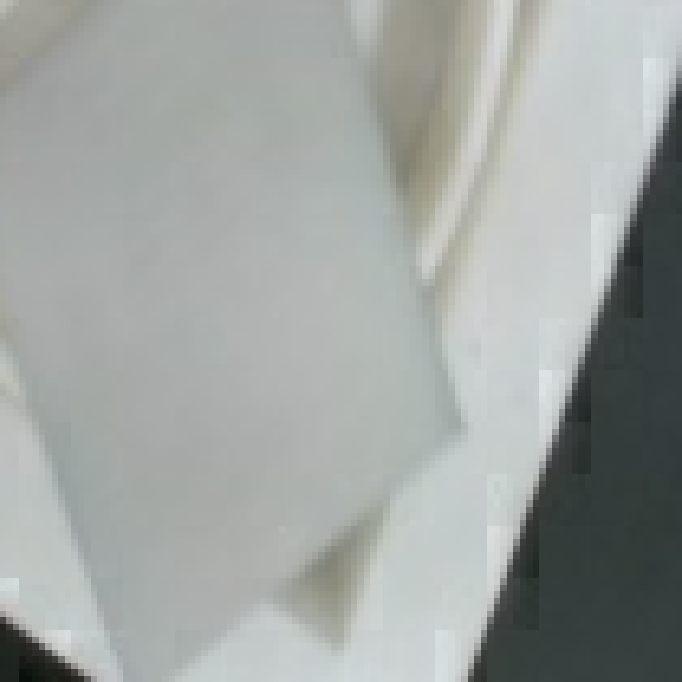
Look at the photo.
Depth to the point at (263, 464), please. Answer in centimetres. Depth: 9.9 cm.
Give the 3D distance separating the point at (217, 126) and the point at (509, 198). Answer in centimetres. They're about 7.6 cm apart.
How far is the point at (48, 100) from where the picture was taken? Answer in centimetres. Approximately 9.0 cm.
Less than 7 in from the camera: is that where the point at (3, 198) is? yes
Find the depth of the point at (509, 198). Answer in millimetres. I'd estimate 159 mm.
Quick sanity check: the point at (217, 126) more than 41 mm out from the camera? yes
